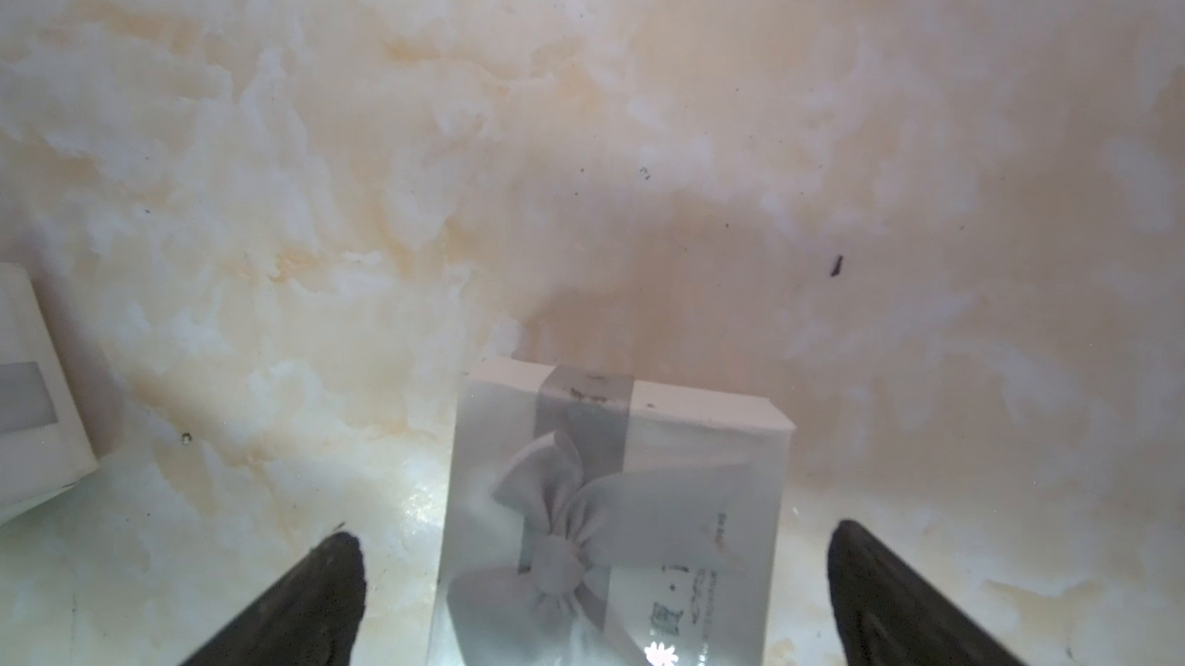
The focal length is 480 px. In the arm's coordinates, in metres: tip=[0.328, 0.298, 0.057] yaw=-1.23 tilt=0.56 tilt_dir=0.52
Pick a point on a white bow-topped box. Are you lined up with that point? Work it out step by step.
White bow-topped box: pixel (610, 537)
Spot straight below the gripper: (600, 549)
Offset right in the picture ≈ 0.002 m
Offset up in the picture ≈ 0.002 m
Picture right, in the arm's axes = (cos(yaw), sin(yaw)) = (cos(-1.23), sin(-1.23)) = (0.334, -0.942)
Picture up, in the arm's axes = (-sin(yaw), cos(yaw)) = (0.942, 0.334)
Move = offset right * picture right + offset up * picture up = 0.002 * (0.334, -0.942) + 0.002 * (0.942, 0.334) = (0.003, -0.001) m
Goal = tip + move = (0.328, 0.298) + (0.003, -0.001) = (0.331, 0.297) m
Distance to move = sqrt(0.003^2 + (-0.001)^2) = 0.003 m
Lined up (within 0.02 m)? 0.003 < 0.02, so yes
